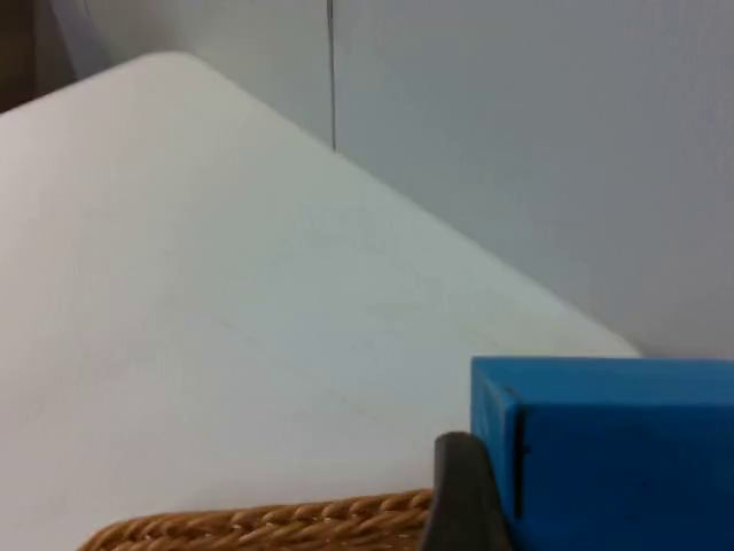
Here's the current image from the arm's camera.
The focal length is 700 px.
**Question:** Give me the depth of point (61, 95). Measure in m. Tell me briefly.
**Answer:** Measured from the camera, point (61, 95) is 0.616 meters away.

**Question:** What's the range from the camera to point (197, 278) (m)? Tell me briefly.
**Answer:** The distance between the lens and point (197, 278) is 0.468 meters.

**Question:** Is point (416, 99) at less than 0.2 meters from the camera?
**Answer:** No

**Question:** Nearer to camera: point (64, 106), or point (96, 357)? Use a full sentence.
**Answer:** In this photo, of point (64, 106) and point (96, 357), the one closer to the camera is point (96, 357).

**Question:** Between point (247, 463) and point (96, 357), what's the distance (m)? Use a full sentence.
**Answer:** Measured in 3D, the distance from point (247, 463) to point (96, 357) is 0.120 meters.

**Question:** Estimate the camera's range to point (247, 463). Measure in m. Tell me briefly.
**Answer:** Point (247, 463) sits 0.373 meters from the camera.

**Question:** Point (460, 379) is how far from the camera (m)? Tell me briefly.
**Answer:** Point (460, 379) has a depth from the camera of 0.414 meters.

